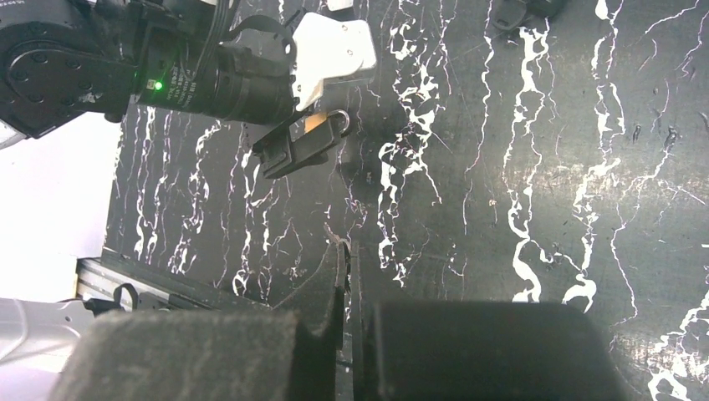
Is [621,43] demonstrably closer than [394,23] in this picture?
Yes

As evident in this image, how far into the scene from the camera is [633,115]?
0.286 m

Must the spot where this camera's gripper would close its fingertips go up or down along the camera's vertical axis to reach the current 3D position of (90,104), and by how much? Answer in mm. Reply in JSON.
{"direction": "up", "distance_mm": 77}

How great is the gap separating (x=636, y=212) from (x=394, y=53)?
0.275m

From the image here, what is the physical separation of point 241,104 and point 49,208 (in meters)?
0.613

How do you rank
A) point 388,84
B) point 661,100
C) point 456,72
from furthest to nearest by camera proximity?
point 388,84 → point 456,72 → point 661,100

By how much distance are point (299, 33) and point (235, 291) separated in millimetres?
352

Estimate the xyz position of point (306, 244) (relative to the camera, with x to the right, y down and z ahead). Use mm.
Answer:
(-59, 49, 439)

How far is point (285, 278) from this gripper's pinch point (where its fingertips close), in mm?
321

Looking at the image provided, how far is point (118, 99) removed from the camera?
0.221 m

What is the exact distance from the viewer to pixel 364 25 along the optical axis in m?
0.260

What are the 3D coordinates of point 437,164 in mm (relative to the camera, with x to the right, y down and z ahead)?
(83, -40, 365)

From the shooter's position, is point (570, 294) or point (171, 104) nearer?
point (171, 104)

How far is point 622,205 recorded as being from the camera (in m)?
0.285

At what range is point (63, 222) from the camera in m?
0.682

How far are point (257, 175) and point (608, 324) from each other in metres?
0.414

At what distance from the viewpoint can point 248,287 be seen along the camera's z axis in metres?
0.482

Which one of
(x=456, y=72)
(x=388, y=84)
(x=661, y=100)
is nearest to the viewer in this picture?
(x=661, y=100)

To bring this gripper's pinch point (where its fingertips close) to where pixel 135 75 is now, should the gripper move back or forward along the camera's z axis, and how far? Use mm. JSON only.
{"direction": "forward", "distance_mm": 71}

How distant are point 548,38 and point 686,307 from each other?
9.55 inches

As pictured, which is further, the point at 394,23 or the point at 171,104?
the point at 394,23

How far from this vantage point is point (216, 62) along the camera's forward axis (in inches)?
10.13

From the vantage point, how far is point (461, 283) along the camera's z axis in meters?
0.344

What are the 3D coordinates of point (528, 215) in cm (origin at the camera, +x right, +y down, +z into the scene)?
(15.3, 1.0, 31.9)

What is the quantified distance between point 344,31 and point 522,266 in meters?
0.244

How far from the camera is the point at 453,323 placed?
0.110 feet

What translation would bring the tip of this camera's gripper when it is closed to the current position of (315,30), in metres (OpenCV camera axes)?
(-0.021, -0.143, 0.112)
